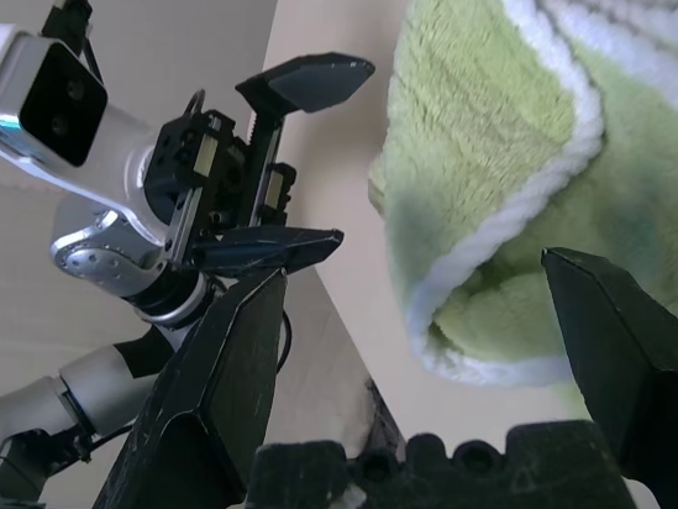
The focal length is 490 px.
Is the point at column 29, row 95 more in the foreground than the point at column 66, row 398? Answer in JSON. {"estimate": true}
Is the point at column 211, row 127 more in the foreground than the point at column 250, row 240? Answer in JSON. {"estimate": false}
Is the point at column 527, row 415 more in the foreground than the point at column 236, row 466? Answer in JSON. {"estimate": false}
How far off is the point at column 367, row 93 from whoever took this picture (centimetres)? A rough figure will do. Answer in JSON. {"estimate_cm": 35}
If I drew a straight line from the point at column 527, row 415 to the point at column 211, row 127, how long would it be (centimetres)? A rough figure will do. Answer in JSON. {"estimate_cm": 18}
The point at column 29, row 95 to the point at column 236, row 466, how far (centimetres)? A rough figure will do. Answer in JSON. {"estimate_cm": 18}
